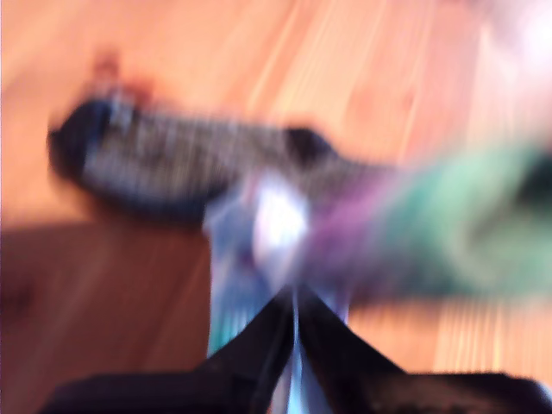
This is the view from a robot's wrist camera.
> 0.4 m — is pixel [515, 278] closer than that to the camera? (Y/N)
Y.
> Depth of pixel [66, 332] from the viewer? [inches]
It's roughly 7 in from the lens.
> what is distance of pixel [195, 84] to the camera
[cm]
Its depth is about 25 cm.
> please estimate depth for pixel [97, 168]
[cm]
Looks like 20 cm.
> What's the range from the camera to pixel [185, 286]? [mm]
It's about 197 mm away.
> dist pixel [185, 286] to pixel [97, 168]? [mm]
Somewhere around 77 mm.
